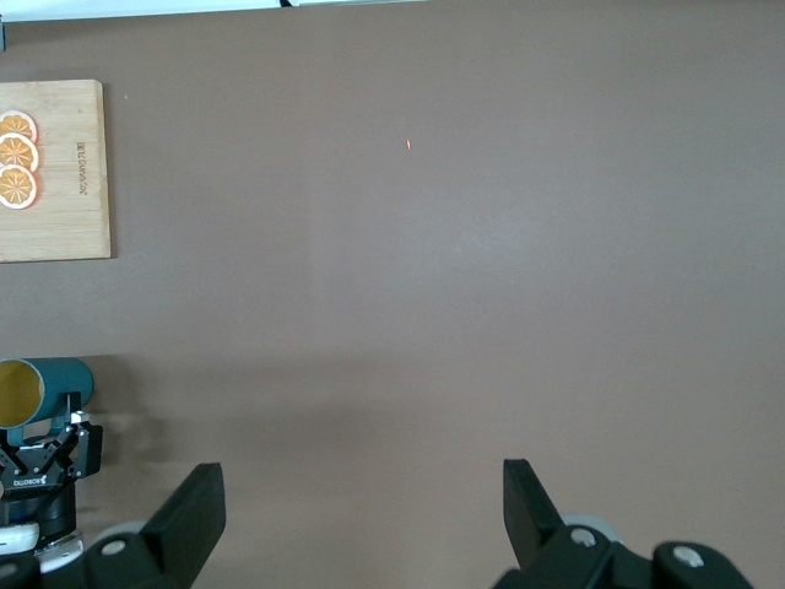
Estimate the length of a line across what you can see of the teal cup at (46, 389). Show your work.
True size ≈ 7.4 cm
Edge pixels: (46, 359), (47, 418)
Apparent size = √((47 − 46)² + (418 − 359)²) = 59 px
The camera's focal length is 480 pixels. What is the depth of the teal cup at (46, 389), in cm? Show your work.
Distance = focal length × true size / apparent size = 480 × 7.4 / 59 = 60.2 cm
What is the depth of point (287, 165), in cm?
63.7
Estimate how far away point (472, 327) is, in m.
0.635
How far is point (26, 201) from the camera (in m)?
0.630
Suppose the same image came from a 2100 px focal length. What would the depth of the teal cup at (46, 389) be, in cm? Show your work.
Distance = focal length × true size / apparent size = 2100 × 7.4 / 59 = 263.4 cm
